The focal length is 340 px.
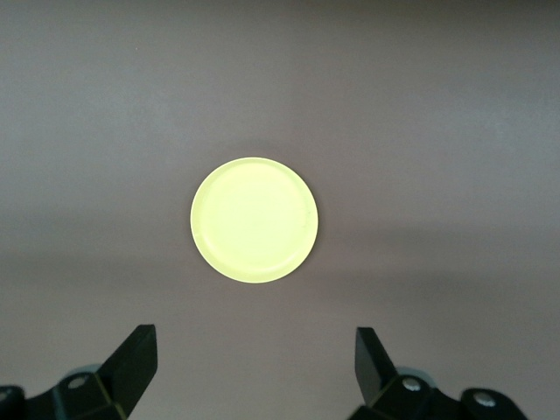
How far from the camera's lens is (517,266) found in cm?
50.0

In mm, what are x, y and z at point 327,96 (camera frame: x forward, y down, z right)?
(484, -164, 65)

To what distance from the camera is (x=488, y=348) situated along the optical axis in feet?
1.688

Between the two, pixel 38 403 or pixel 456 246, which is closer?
pixel 38 403

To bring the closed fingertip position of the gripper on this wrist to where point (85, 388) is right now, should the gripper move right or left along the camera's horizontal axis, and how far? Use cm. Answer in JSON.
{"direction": "left", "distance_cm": 5.0}

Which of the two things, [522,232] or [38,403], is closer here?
[38,403]

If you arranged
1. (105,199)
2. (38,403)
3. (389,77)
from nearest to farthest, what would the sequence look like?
1. (38,403)
2. (389,77)
3. (105,199)

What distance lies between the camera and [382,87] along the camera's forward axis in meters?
0.479

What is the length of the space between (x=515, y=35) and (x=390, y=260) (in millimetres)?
358

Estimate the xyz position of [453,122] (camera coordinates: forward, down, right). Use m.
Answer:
(0.480, -0.128, 0.245)

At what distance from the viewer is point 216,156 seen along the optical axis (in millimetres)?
501

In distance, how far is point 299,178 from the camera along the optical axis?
484mm

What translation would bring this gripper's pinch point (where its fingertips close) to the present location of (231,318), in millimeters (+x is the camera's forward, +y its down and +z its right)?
(368, 109, -69)

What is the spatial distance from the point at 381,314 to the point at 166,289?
0.337m

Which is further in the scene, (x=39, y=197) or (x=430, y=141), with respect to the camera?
(x=39, y=197)

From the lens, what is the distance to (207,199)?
1.654 ft

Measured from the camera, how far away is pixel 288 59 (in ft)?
1.575

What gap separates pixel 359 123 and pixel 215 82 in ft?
0.707

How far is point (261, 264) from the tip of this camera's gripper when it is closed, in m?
0.351

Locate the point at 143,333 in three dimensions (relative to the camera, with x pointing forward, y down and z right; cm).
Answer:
(13.7, 5.0, -5.7)

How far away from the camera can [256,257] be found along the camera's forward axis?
51.3cm

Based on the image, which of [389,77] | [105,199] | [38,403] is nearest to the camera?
[38,403]

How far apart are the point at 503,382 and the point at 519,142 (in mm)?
366

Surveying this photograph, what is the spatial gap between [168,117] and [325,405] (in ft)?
1.678

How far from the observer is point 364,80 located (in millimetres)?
479

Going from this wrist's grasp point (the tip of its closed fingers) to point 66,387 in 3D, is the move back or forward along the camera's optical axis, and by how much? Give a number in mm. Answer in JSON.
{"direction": "back", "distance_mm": 61}

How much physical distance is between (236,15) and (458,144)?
1.204ft
